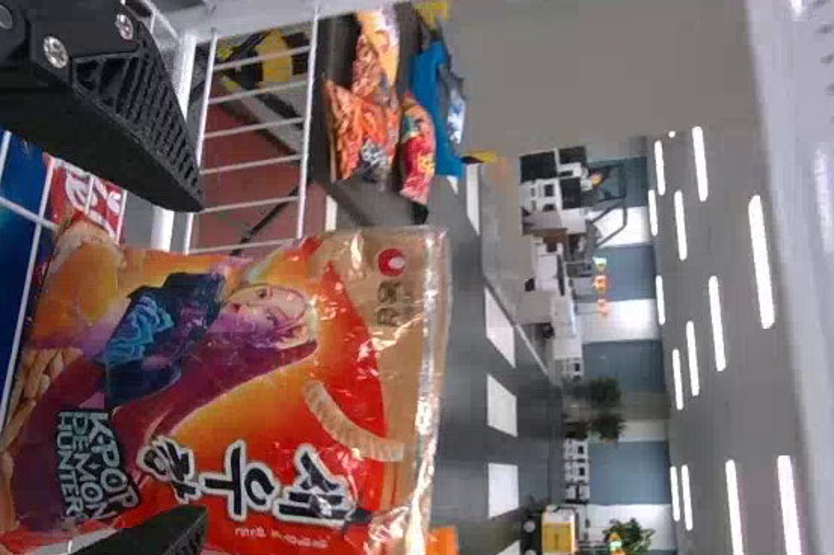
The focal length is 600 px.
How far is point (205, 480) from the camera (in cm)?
23.1
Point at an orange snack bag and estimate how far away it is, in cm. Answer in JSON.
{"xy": [261, 389], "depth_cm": 23.4}
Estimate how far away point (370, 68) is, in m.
1.148
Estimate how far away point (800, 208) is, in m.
0.266
